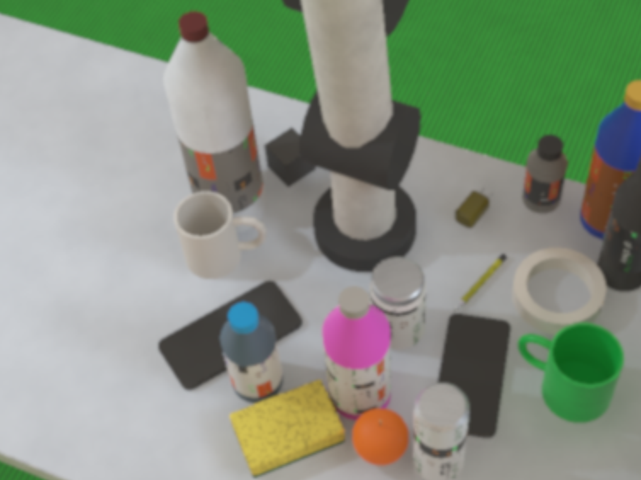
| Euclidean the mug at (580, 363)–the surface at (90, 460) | 55 cm |
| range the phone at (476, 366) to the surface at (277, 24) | 185 cm |
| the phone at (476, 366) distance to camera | 124 cm |
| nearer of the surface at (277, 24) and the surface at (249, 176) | the surface at (249, 176) |
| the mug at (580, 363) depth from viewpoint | 124 cm |
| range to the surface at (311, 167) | 142 cm |
